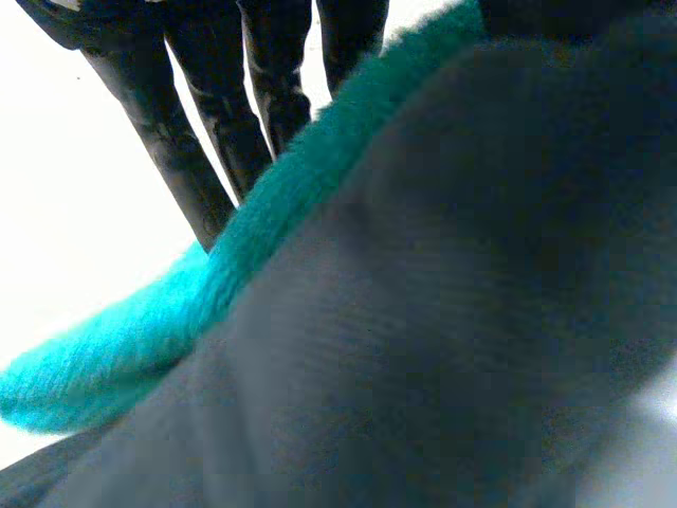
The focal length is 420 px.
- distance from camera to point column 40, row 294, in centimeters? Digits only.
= 44.2
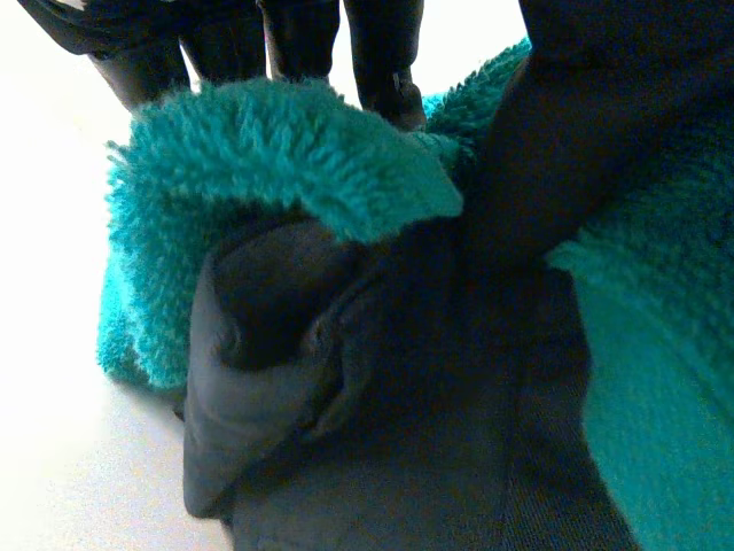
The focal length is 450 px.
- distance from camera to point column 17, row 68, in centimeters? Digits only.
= 41.6
